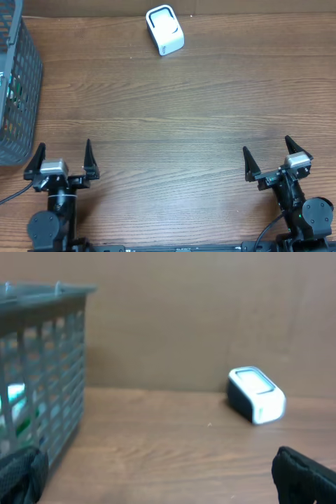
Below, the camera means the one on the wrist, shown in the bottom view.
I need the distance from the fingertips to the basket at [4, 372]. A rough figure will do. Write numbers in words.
one hundred eighty-three millimetres
